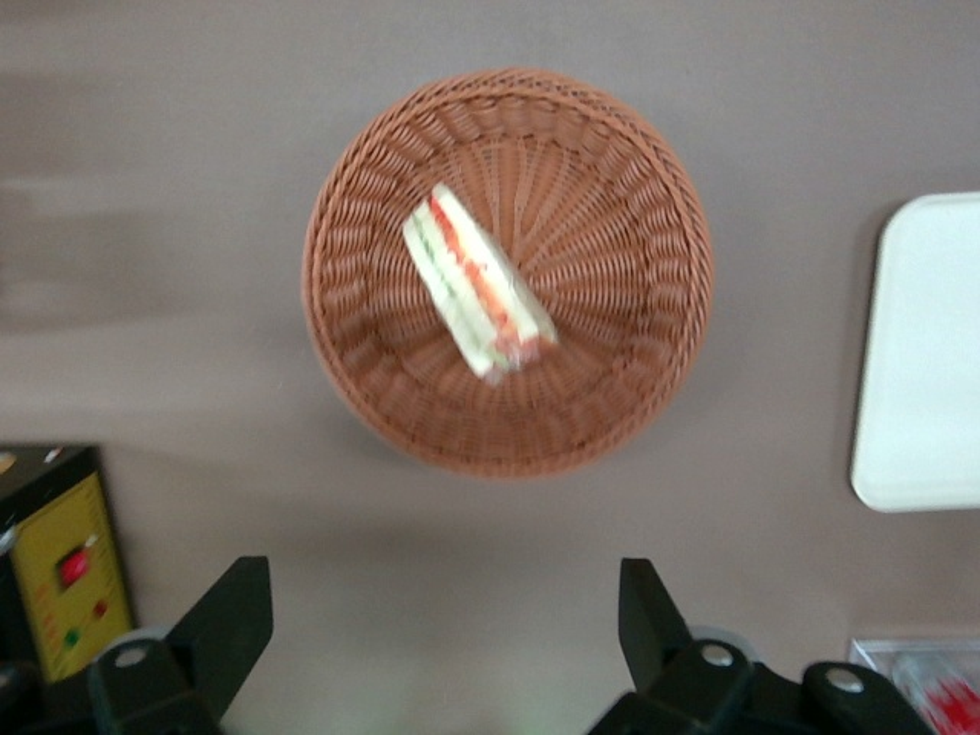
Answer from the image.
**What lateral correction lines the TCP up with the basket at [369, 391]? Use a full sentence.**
The left-right offset of the basket at [369, 391] with respect to the end effector is 8.2 cm left.

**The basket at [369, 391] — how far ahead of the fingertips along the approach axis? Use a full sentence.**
Only counting the approach direction, the basket at [369, 391] is forward of the fingertip plane by 29.9 cm.

